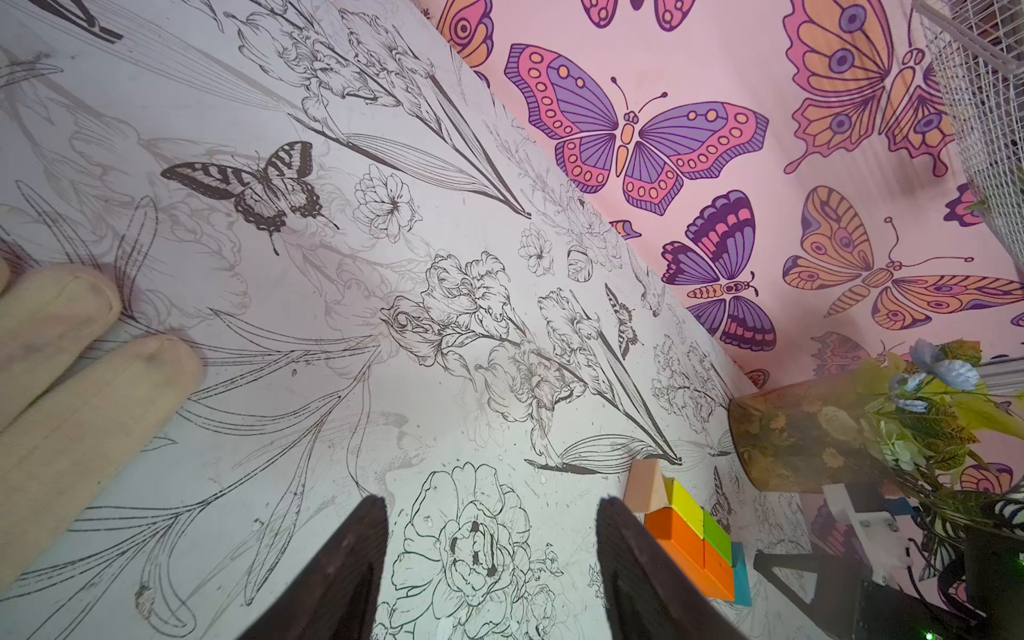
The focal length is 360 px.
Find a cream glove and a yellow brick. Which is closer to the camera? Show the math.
Cream glove: pixel (76, 428), depth ≈ 13.9 cm
Yellow brick: pixel (680, 501), depth ≈ 36.4 cm
Depths: 13.9 < 36.4
Closer to the camera: cream glove
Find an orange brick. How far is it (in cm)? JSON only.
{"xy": [716, 567], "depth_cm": 36.3}
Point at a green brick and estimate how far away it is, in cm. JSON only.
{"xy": [716, 536], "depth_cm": 38.3}
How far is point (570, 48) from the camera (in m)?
0.427
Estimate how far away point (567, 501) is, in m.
0.304
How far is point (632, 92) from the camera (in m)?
0.444
